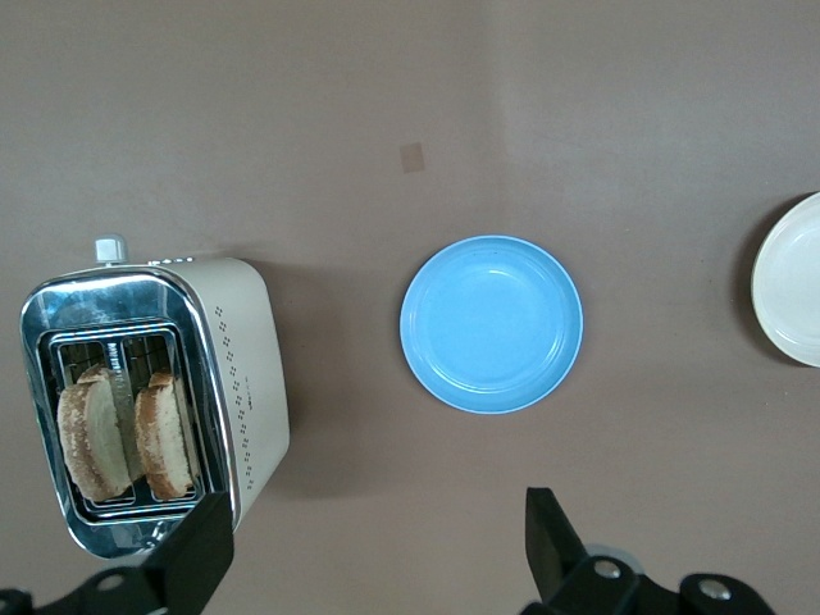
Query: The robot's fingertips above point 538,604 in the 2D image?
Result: Yes.
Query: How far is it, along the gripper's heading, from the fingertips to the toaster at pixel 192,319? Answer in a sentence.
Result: In the pointing direction, the distance still to close between the jaws and the toaster at pixel 192,319 is 227 mm.
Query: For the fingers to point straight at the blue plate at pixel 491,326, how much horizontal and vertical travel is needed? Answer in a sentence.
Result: Before approaching the blue plate at pixel 491,326, the arm must first move 96 mm to the right and 13 mm up.
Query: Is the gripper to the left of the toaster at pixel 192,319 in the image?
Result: No
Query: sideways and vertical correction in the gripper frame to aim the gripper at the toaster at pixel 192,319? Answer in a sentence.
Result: It's 163 mm to the left and 37 mm up in the gripper's frame.
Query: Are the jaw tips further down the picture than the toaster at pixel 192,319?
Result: Yes.
